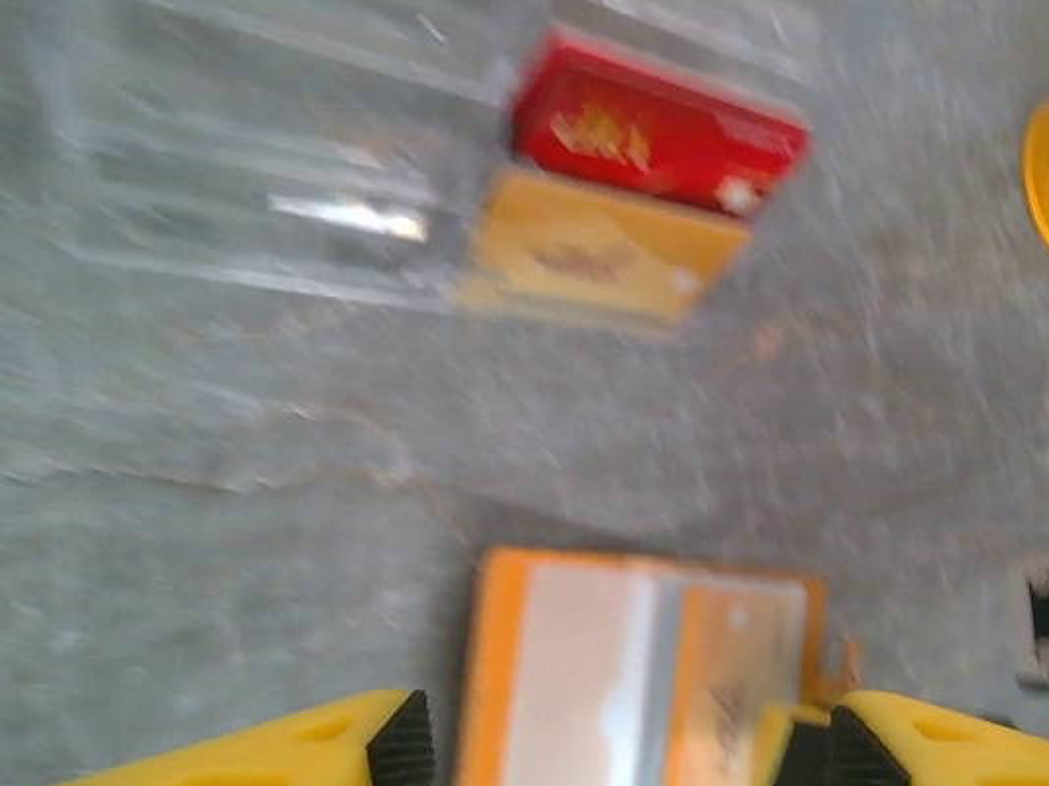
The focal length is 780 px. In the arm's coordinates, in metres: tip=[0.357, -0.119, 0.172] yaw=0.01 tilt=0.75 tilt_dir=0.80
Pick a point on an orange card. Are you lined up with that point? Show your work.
Orange card: at (592, 262)
Where the gripper would land if lowered straight down: (341, 585)
Offset right in the image ≈ 0.069 m
Offset up in the image ≈ 0.099 m
Image right, in the arm's axes = (cos(yaw), sin(yaw)) = (cos(0.01), sin(0.01)) = (1.000, 0.010)
Image up, in the arm's axes = (-sin(yaw), cos(yaw)) = (-0.010, 1.000)
Move = offset right · image right + offset up · image up = 0.069 · (1.000, 0.010) + 0.099 · (-0.010, 1.000) = (0.068, 0.100) m
Goal = tip + move = (0.357, -0.119) + (0.068, 0.100) = (0.425, -0.019) m
Length of the move = √(0.068² + 0.100²) = 0.121 m
Lined up (within 0.02 m)? 0.121 ≥ 0.02, so no
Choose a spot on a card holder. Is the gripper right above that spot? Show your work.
Card holder: at (592, 724)
Where the gripper would land if lowered straight down: (341, 585)
Offset right in the image ≈ 0.078 m
Offset up in the image ≈ -0.052 m
Image right, in the arm's axes = (cos(yaw), sin(yaw)) = (cos(0.01), sin(0.01)) = (1.000, 0.010)
Image up, in the arm's axes = (-sin(yaw), cos(yaw)) = (-0.010, 1.000)
Move = offset right · image right + offset up · image up = 0.078 · (1.000, 0.010) + (-0.052) · (-0.010, 1.000) = (0.079, -0.051) m
Goal = tip + move = (0.357, -0.119) + (0.079, -0.051) = (0.436, -0.170) m
Length of the move = √(0.079² + (-0.051)²) = 0.094 m
Lined up (within 0.02 m)? 0.094 ≥ 0.02, so no
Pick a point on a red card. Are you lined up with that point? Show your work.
Red card: at (659, 128)
Where the gripper would land if lowered straight down: (341, 585)
Offset right in the image ≈ 0.071 m
Offset up in the image ≈ 0.128 m
Image right, in the arm's axes = (cos(yaw), sin(yaw)) = (cos(0.01), sin(0.01)) = (1.000, 0.010)
Image up, in the arm's axes = (-sin(yaw), cos(yaw)) = (-0.010, 1.000)
Move = offset right · image right + offset up · image up = 0.071 · (1.000, 0.010) + 0.128 · (-0.010, 1.000) = (0.070, 0.129) m
Goal = tip + move = (0.357, -0.119) + (0.070, 0.129) = (0.427, 0.010) m
Length of the move = √(0.070² + 0.129²) = 0.147 m
Lined up (within 0.02 m)? 0.147 ≥ 0.02, so no
